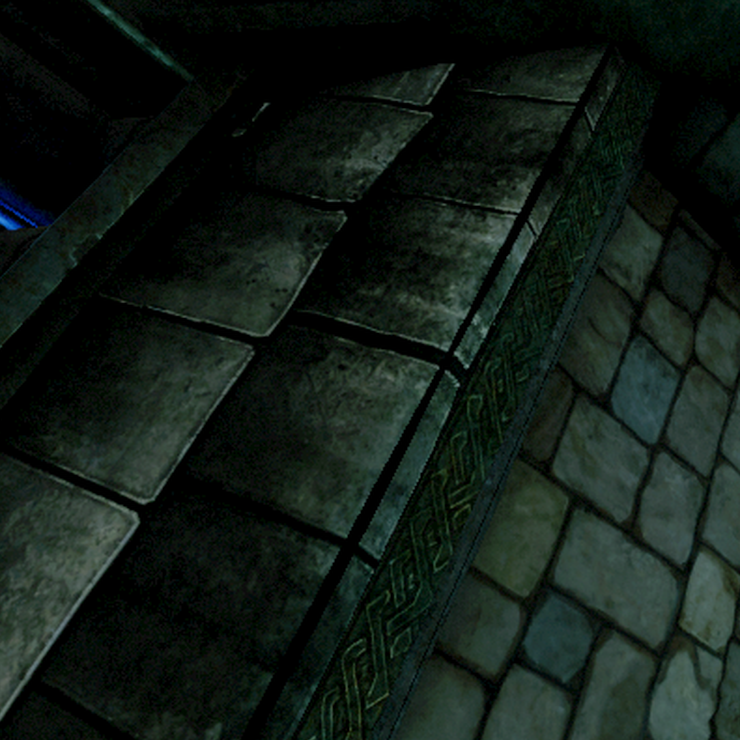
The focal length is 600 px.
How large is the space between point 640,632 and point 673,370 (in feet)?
3.72

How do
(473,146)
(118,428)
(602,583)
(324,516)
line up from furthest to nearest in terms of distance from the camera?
(473,146) → (602,583) → (118,428) → (324,516)

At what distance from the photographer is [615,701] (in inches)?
76.1

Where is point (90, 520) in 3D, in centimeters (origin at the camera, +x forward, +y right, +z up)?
(176, -78, -44)

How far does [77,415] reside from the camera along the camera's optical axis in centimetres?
201

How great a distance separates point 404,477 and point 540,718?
38.9 inches

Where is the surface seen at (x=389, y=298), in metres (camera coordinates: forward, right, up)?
(2.01, 0.08, 0.23)

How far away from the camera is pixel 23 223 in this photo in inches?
206

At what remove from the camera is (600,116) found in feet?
8.07

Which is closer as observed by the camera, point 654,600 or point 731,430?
point 654,600

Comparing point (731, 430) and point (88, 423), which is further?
point (731, 430)

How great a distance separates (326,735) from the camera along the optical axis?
138cm

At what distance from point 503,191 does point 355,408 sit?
0.99 m

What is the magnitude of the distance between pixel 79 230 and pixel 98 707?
1.61 metres

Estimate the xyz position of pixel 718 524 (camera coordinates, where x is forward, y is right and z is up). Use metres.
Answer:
(2.37, 1.51, -0.66)

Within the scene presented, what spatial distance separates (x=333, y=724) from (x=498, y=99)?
7.64 feet

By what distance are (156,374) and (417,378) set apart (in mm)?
865

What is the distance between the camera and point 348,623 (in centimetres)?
150

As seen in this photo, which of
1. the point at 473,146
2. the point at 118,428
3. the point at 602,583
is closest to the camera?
the point at 118,428

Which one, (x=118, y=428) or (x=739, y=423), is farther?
(x=739, y=423)

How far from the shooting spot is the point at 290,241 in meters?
2.27

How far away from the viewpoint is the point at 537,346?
1.99 m

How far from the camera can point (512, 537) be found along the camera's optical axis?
1.98 metres
